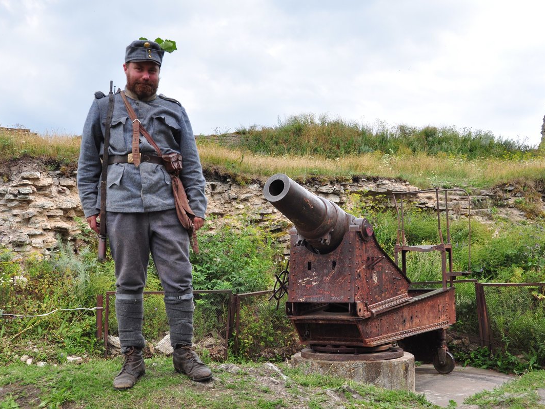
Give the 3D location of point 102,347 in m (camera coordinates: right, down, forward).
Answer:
(-2.00, 1.68, 6.33)

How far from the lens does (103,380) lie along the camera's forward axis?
3.53m

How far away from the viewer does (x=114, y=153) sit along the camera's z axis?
3.57 m

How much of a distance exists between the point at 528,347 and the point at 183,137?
5.53 m

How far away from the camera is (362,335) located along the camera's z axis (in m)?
4.96

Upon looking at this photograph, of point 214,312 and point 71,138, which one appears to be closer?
point 214,312

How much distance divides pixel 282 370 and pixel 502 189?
396 inches

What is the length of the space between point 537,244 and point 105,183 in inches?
320

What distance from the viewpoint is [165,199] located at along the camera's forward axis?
3.50 metres

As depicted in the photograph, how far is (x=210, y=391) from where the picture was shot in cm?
337

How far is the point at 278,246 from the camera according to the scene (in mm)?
10132

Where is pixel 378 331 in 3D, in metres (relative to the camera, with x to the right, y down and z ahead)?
(1.03, 1.23, 5.19)

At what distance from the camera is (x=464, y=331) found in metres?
7.70

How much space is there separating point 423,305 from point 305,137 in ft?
38.5

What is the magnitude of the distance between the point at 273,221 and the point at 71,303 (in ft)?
15.1

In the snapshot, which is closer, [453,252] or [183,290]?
[183,290]

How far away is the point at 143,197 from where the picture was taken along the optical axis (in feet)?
11.3

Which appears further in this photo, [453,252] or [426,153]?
[426,153]

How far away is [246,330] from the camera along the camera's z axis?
670 cm

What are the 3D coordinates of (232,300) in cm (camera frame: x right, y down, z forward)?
(-49, 117, 655)

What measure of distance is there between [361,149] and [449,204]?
4.90 m

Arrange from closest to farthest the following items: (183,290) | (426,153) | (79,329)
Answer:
(183,290) < (79,329) < (426,153)

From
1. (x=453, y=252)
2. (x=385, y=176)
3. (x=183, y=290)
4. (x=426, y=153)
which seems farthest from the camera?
(x=426, y=153)
